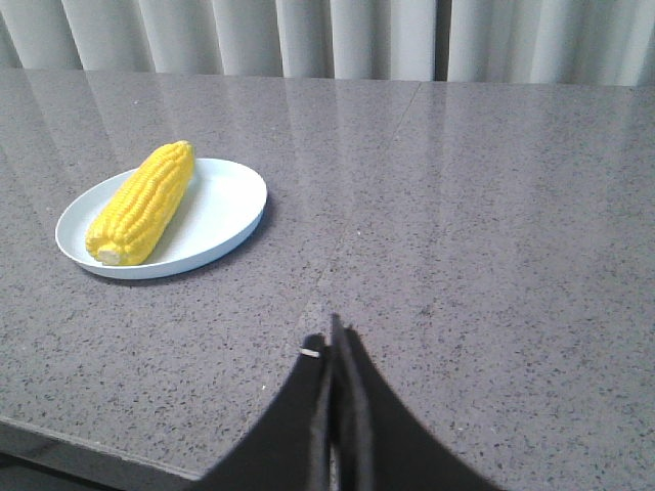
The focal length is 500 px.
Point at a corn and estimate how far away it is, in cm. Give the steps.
Pixel: (126, 230)
Opposite edges: (123, 185), (168, 221)
Size in the image = √((168 - 123)² + (221 - 185)²) = 58 px
Real size ≈ 4.9 cm
Distance from the camera = focal length · real size / size in the image = 500 · 4.9 / 58 = 42.2 cm
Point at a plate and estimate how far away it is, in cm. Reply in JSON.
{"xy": [219, 212], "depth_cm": 47.5}
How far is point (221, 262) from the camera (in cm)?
41.5
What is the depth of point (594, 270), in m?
0.37
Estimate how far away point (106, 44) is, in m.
0.91
